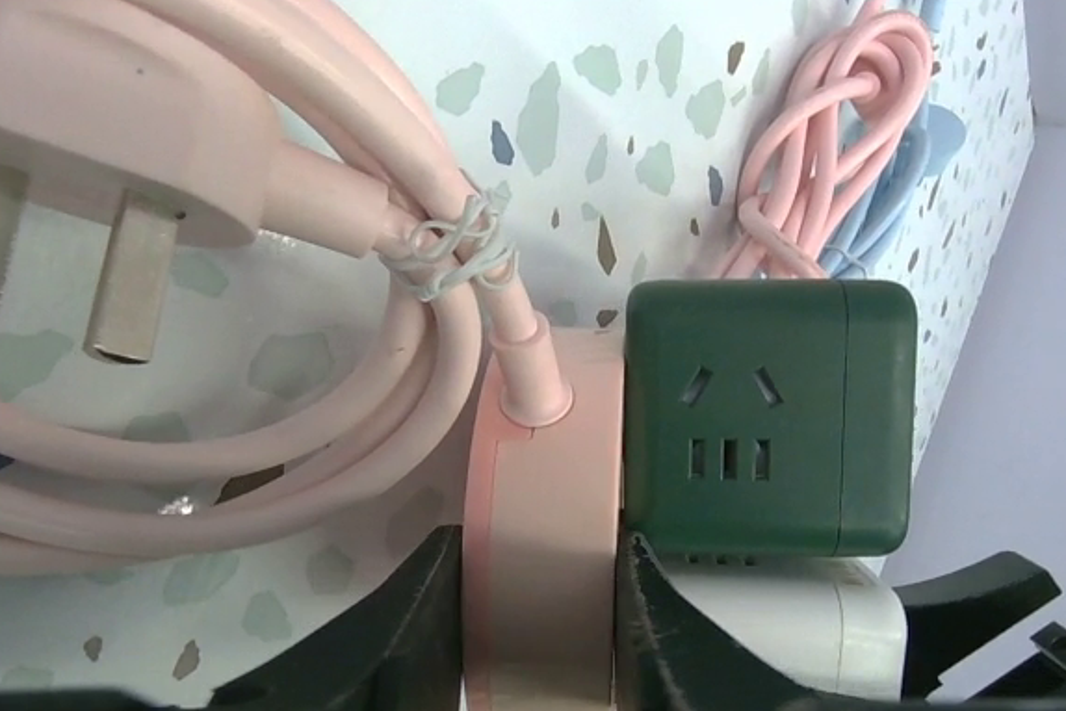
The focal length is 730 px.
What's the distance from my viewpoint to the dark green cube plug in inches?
5.6 inches
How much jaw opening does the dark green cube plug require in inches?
2.2 inches
